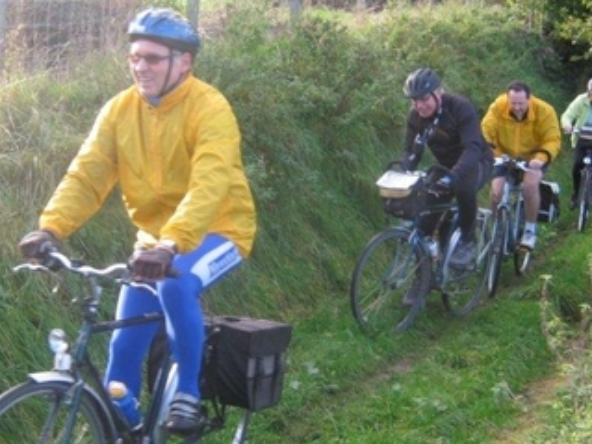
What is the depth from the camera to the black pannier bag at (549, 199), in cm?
1084.4
